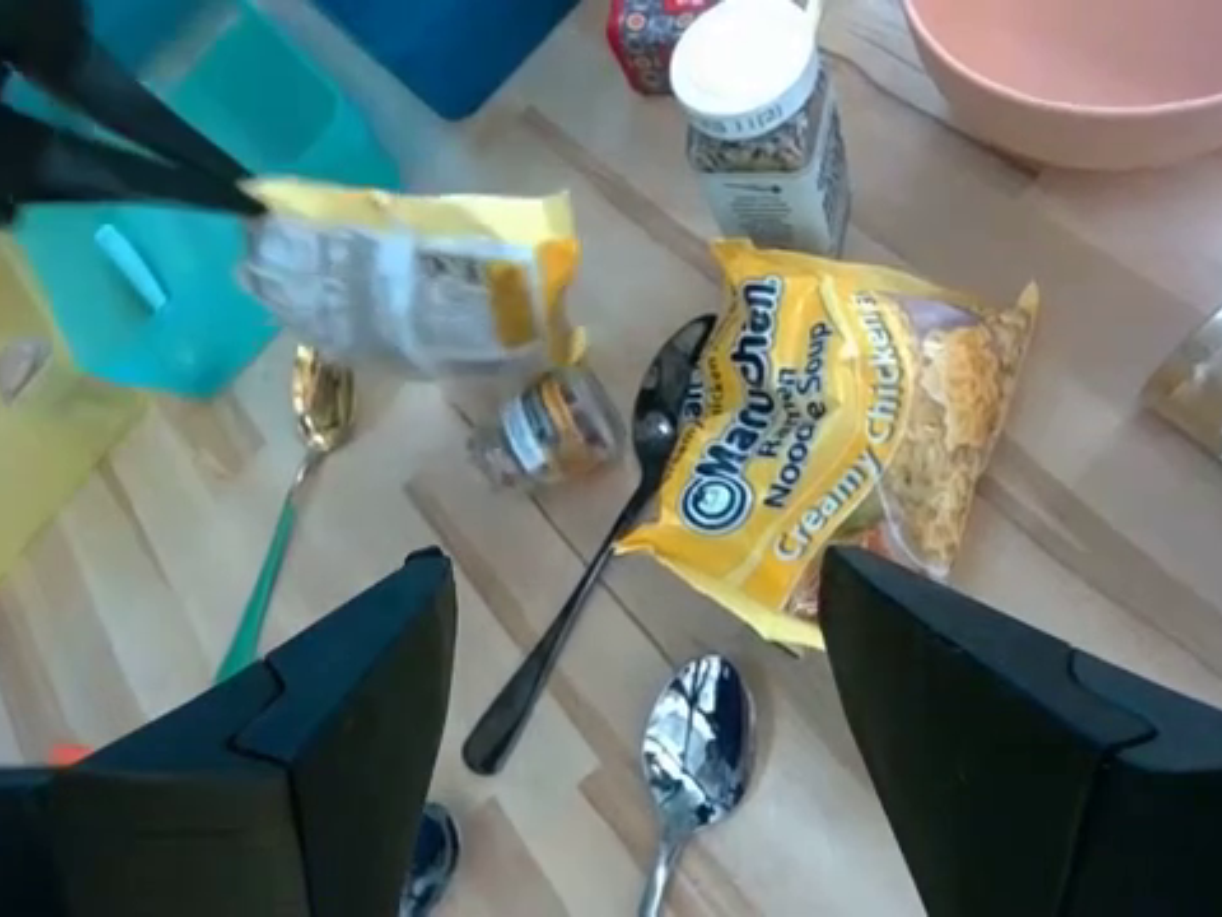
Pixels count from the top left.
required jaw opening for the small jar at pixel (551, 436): 41 mm
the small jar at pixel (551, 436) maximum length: 58 mm
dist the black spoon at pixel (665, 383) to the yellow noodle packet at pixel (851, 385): 83 mm
